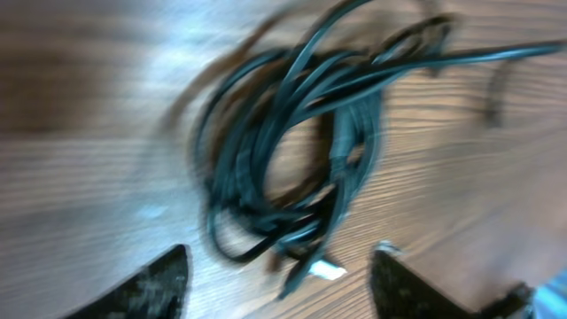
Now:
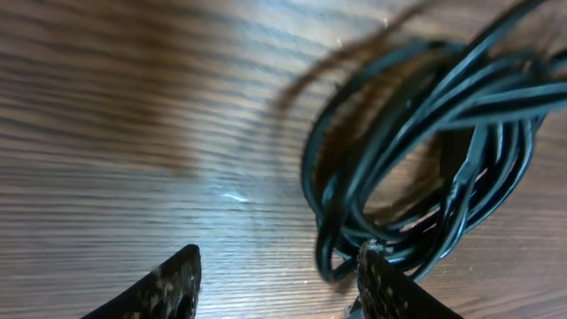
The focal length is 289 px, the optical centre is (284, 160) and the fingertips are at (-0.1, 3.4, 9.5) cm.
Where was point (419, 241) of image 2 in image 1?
[324, 211]
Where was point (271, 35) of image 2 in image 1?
[148, 69]
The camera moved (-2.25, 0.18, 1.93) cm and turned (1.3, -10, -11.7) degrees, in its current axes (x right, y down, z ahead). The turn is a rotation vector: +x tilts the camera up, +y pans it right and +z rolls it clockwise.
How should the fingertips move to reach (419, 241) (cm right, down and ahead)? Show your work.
Match in image 1: (324, 211)
Lens distortion: small
Without the rotation = (324, 211) rotated by (-1.3, 10, 11.7) degrees = (365, 232)
Shift in x = 365 - 419 = -54 px
Pixels from centre = 365 - 284 = 81 px
Depth = (focal length * move right - pixels from centre * move ahead) / shift = (289 * (-2.25) - 81 * 1.93) / (-54) = (-650.25 - 156.33) / (-54) = -806.58 / (-54) = 14.9 cm
Right of the camera = (x - centre x) * depth / focal length = (419 - 284) * 14.9 / 289 = 7.0 cm
Down from the camera = (y - centre y) * depth / focal length = (241 - 160) * 14.9 / 289 = 4.2 cm
From the fingertips = (right, down, depth) - fingertips = (7.0, 4.2, 14.9) - (-0.1, 3.4, 9.5) = (7.1, 0.8, 5.4) cm
Would the fingertips close on that exact spot? no
